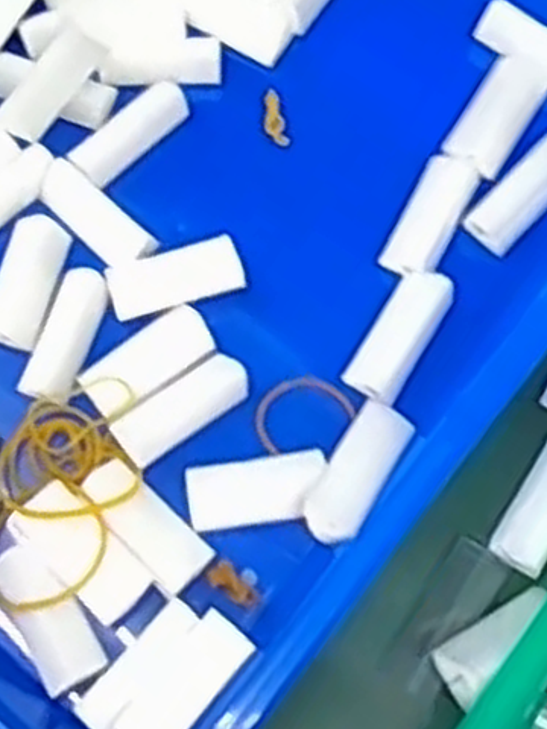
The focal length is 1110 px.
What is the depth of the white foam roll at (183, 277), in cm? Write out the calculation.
Opposite edges: (110, 296), (241, 259)
Physical size ≈ 4.7 cm
Size in the image = √((241 − 110)² + (296 − 259)²) = 136 px
Distance = focal length × physical size / size in the image = 1110 × 4.7 / 136 = 38.4 cm
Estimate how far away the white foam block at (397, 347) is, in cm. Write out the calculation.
Opposite edges: (437, 273), (364, 396)
Physical size ≈ 4.8 cm
Size in the image = √((437 − 364)² + (396 − 273)²) = 143 px
Distance = focal length × physical size / size in the image = 1110 × 4.8 / 143 = 37.3 cm
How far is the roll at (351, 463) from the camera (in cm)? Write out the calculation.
Opposite edges: (393, 408), (316, 540)
Physical size ≈ 4.8 cm
Size in the image = √((393 − 316)² + (540 − 408)²) = 153 px
Distance = focal length × physical size / size in the image = 1110 × 4.8 / 153 = 34.8 cm
